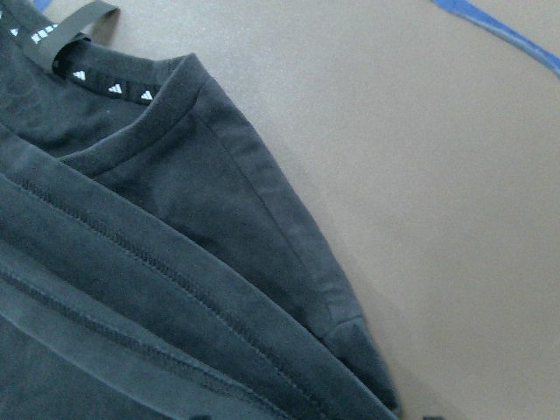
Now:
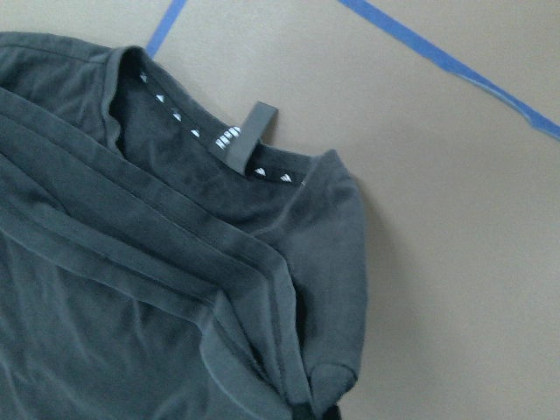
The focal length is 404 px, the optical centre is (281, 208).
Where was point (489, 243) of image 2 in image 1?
[504, 245]
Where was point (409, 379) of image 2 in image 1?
out of view
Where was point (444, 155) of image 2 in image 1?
[439, 115]
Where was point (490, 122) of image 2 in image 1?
[502, 75]
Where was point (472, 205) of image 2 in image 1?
[478, 187]
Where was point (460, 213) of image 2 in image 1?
[461, 197]
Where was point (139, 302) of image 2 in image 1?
out of view
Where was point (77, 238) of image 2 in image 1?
out of view
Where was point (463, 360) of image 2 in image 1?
out of view
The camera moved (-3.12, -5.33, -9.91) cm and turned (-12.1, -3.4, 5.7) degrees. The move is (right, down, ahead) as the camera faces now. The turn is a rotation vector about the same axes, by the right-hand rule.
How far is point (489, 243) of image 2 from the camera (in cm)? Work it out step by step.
In image 1: (504, 245)
Lens distortion: small
Without the rotation = (504, 245) rotated by (12.1, 3.4, -5.7) degrees = (537, 135)
Parallax in y = 135 - 243 = -108 px
Pixels from centre = 135 - 208 = -73 px
Depth = (focal length * move down - pixels from centre * move ahead) / parallax = (404 * (-5.33) - (-73) * (-9.91)) / (-108) = (-2153.32 - 723.43) / (-108) = -2876.75 / (-108) = 26.6 cm
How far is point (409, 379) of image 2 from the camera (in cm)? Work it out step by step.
In image 1: out of view, so can't triangulate
Estimated depth ≈ 28.1 cm
